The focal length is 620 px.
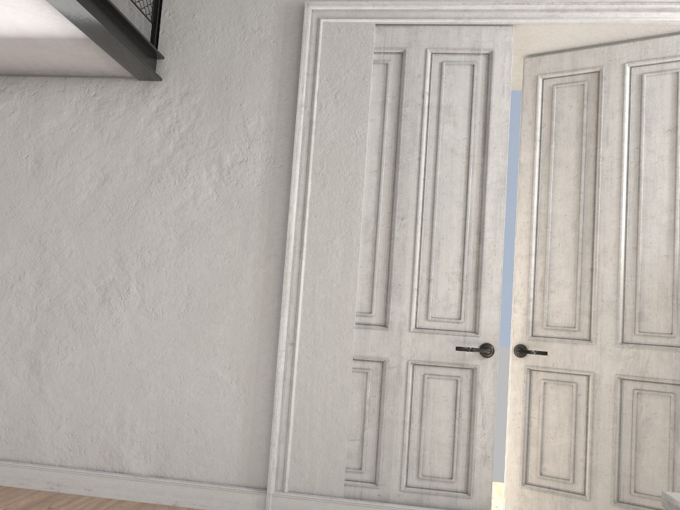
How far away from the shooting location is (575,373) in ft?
11.6

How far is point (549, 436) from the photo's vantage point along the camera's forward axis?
3.59m

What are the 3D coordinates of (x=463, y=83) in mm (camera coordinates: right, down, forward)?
(705, -978, 3572)

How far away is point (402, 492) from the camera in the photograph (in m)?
3.34

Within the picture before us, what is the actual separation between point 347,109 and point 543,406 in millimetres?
2060

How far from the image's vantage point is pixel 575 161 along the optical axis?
3706mm

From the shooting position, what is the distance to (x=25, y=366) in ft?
12.1

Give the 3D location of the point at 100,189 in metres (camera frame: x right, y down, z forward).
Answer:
(-1.44, -0.39, 3.74)

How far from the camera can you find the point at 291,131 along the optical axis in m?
3.63

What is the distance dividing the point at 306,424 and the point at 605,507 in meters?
1.68

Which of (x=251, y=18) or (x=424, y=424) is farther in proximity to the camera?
(x=251, y=18)

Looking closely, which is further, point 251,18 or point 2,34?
point 251,18

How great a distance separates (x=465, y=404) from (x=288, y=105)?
197 centimetres

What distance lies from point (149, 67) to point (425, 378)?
235 centimetres

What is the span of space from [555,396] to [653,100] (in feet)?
5.78

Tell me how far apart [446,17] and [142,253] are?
2228 millimetres

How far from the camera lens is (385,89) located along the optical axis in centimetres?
363

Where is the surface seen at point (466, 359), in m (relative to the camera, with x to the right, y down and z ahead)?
(0.69, 0.57, 3.38)

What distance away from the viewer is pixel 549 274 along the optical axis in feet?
12.1

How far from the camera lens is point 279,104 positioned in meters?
3.66

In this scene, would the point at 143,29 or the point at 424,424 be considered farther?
the point at 143,29
